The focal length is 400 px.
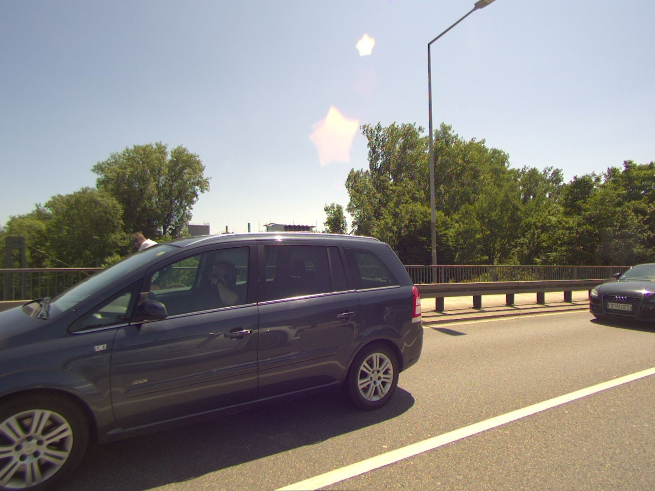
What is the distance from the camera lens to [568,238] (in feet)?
106

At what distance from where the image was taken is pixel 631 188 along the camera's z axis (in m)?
33.7

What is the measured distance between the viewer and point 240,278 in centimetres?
454

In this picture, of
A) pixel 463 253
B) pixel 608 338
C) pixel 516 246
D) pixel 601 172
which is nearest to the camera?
pixel 608 338

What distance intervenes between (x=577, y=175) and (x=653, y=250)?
7.92 meters

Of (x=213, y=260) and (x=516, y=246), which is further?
(x=516, y=246)

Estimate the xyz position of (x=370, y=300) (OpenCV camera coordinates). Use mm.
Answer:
(398, 498, 3797)

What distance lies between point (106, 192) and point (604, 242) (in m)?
76.9

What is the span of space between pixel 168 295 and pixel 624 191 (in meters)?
36.8

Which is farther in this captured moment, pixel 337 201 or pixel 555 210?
pixel 337 201

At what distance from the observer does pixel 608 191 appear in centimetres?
2869

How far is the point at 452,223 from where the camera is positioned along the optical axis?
5025 cm

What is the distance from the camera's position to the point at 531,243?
3892cm

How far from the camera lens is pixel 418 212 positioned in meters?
44.9

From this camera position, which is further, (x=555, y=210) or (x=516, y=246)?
(x=516, y=246)

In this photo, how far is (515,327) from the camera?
795cm

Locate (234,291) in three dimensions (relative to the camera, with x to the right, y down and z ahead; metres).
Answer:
(-1.08, 0.51, 4.64)

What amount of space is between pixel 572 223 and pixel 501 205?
1145 cm

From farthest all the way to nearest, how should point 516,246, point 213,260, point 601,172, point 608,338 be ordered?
point 516,246 → point 601,172 → point 608,338 → point 213,260

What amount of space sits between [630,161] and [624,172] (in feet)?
5.81

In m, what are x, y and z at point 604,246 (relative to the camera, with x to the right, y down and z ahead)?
(18.74, 0.05, 27.76)

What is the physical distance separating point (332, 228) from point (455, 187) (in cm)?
2694

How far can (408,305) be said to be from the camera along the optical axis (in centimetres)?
404
